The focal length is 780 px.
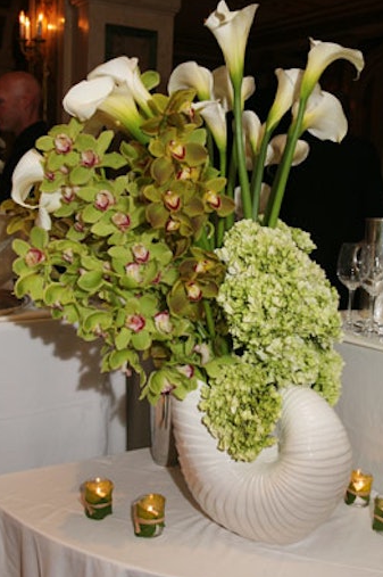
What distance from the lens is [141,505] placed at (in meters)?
1.18

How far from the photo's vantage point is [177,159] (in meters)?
1.09

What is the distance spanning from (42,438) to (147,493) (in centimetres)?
54

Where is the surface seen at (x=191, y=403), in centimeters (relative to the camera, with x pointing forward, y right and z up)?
(119, 0, -17)

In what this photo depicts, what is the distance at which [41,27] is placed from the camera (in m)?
5.99

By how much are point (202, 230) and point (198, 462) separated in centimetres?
35

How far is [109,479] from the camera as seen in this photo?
1.37 metres

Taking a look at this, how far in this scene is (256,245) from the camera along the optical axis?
112cm

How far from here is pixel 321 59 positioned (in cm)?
119

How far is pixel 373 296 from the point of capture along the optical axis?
164 cm

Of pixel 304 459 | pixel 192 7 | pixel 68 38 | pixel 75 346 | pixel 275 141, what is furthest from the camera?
pixel 192 7

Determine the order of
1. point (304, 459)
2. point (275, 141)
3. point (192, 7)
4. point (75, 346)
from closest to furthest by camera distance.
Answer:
point (304, 459) < point (275, 141) < point (75, 346) < point (192, 7)

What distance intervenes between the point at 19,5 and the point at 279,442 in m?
9.76

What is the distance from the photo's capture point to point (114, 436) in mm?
1906

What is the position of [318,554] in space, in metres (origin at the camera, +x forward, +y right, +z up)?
(1.15, 0.19, -0.39)

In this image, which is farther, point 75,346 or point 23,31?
point 23,31

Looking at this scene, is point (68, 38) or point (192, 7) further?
point (192, 7)

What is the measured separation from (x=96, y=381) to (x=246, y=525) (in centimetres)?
78

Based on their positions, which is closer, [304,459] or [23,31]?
[304,459]

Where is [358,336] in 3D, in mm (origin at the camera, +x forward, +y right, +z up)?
(1546, 331, -94)

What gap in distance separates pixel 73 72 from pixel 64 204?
186 inches

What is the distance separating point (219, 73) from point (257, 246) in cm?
39

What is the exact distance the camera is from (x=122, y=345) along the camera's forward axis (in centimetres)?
113
